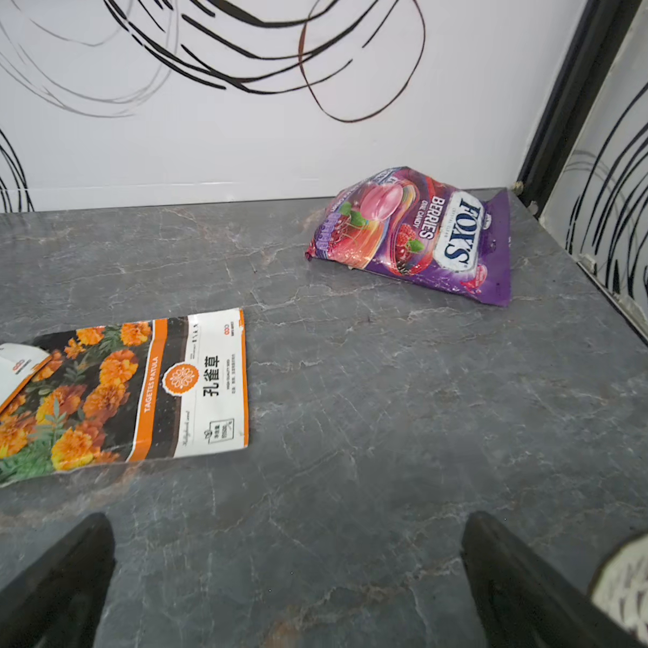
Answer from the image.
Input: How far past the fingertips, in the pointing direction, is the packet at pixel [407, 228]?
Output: Ignoring sideways offset, the packet at pixel [407, 228] is ahead of the fingertips along the gripper's axis by 25.2 cm.
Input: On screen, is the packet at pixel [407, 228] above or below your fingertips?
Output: The packet at pixel [407, 228] appears above the fingertips in the camera image.
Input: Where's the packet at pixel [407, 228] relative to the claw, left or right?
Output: The side of the gripper that the packet at pixel [407, 228] is on is the right.
